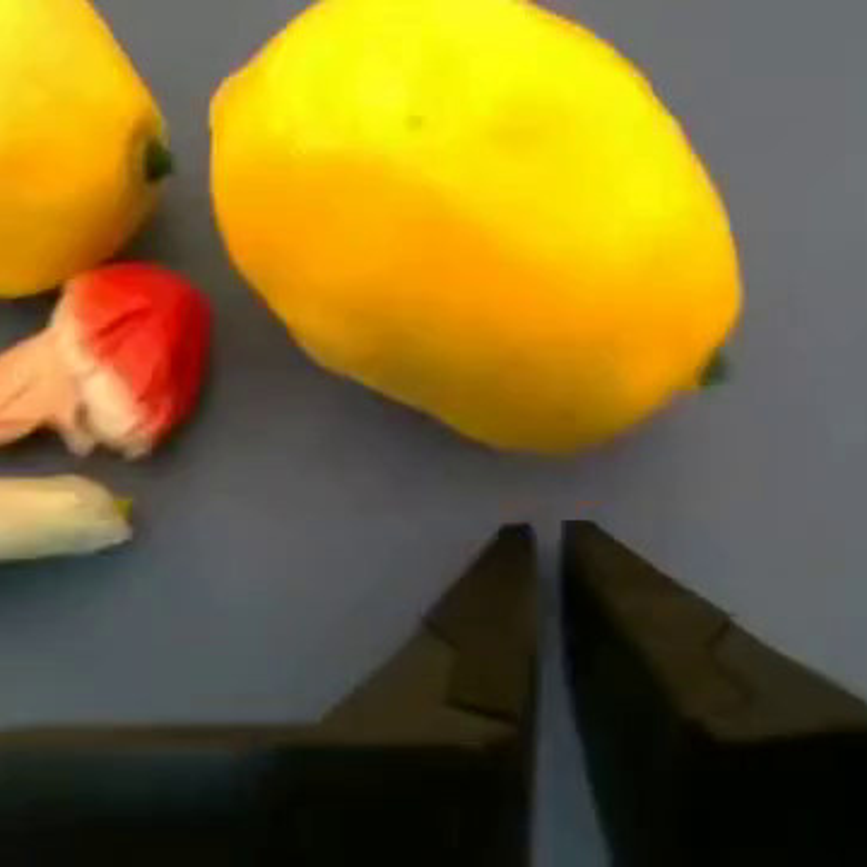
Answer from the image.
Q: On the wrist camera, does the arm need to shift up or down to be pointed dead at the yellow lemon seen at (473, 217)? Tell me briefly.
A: Direction: up.
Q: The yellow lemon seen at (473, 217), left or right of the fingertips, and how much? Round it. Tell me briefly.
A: Estimate: 1 centimeter to the left.
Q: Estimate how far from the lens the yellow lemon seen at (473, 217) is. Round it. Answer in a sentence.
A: I'd estimate 7 centimeters.
